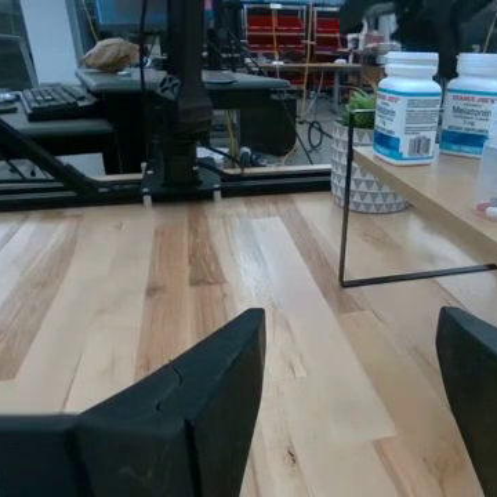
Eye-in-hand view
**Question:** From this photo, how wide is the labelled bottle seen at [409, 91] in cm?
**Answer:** Probably around 4.8 centimeters.

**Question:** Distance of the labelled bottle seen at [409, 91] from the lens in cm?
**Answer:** 33.5 centimeters or so.

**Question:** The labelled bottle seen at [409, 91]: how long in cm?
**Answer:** Estimated 8.3 centimeters.

